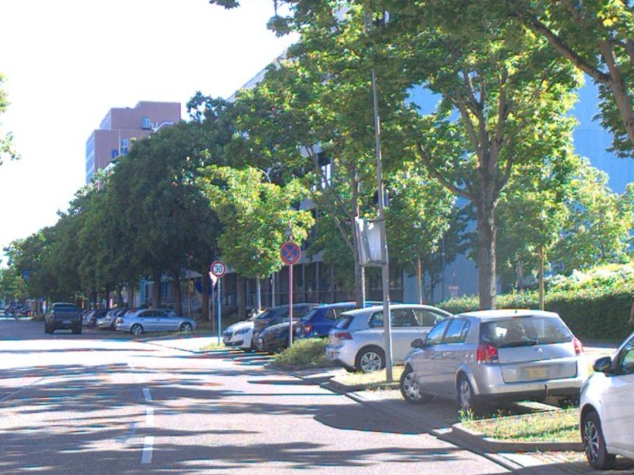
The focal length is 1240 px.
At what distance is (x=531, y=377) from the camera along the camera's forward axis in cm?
1734

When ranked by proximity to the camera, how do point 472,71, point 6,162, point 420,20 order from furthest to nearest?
point 6,162 → point 472,71 → point 420,20

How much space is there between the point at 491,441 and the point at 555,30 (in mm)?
4838

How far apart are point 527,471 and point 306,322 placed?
2264 centimetres

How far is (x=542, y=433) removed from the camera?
1483 centimetres

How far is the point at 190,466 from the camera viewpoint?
1235 centimetres

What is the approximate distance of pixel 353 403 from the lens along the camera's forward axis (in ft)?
69.4

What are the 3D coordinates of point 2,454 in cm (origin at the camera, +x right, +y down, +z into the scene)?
(-344, 227, 1346)

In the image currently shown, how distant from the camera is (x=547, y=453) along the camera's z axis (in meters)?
13.4

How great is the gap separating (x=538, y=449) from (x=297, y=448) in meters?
2.69

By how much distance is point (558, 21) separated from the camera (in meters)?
15.1

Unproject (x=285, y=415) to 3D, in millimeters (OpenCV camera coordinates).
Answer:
(-478, 2542, 18548)

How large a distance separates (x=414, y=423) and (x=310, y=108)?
13.7 m

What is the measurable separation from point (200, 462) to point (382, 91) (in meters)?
13.6

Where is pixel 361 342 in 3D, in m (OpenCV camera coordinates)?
(0.96, 2.16, 26.86)

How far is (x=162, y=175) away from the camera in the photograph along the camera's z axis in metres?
68.4

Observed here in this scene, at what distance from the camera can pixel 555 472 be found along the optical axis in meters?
12.1

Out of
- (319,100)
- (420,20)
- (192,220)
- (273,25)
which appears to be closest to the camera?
(273,25)

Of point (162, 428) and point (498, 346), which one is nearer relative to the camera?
point (162, 428)

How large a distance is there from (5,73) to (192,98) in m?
33.9

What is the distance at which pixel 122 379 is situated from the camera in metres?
25.7

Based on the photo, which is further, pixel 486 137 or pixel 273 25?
pixel 486 137

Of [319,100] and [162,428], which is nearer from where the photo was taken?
[162,428]
